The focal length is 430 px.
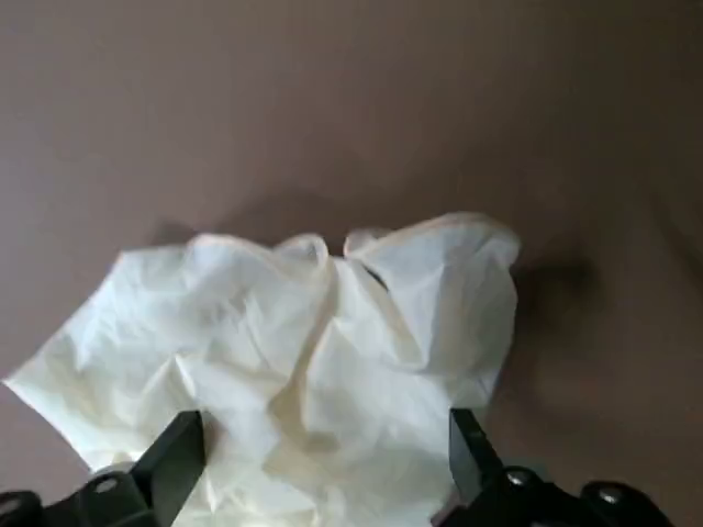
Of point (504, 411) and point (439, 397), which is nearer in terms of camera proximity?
point (439, 397)

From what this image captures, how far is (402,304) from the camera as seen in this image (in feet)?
0.447

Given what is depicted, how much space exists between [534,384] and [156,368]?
0.136 meters

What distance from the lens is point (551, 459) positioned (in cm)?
15.8

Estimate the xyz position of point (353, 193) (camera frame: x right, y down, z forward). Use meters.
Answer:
(0.000, -0.027, 0.159)

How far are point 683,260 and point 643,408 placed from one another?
58mm

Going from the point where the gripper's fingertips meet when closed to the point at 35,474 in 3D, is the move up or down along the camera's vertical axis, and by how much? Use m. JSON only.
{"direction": "down", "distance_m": 0.023}

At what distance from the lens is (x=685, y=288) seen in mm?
160

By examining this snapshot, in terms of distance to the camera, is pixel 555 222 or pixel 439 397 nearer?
pixel 439 397

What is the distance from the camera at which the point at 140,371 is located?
0.145m

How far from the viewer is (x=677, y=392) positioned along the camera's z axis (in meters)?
0.158

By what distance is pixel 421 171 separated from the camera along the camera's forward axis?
159mm

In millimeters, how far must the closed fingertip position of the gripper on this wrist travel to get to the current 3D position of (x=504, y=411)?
65

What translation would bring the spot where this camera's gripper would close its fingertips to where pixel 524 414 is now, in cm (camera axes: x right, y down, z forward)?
(7.3, 0.1, 0.3)

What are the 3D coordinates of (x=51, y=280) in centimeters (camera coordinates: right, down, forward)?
(-11.3, 0.6, 15.7)

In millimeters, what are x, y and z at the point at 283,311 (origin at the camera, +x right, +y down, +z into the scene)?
(-23, 16, 145)

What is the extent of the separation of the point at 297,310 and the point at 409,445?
0.058 metres

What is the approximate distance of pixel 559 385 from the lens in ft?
0.520

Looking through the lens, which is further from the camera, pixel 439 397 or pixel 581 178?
pixel 581 178

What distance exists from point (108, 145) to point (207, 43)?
0.053 m

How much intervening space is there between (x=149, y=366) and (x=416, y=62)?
0.480ft

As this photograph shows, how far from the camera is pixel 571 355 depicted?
0.521ft

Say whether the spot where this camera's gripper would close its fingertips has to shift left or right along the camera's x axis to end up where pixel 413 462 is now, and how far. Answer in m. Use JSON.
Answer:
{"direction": "right", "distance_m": 0.028}

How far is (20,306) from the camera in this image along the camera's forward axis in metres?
0.157
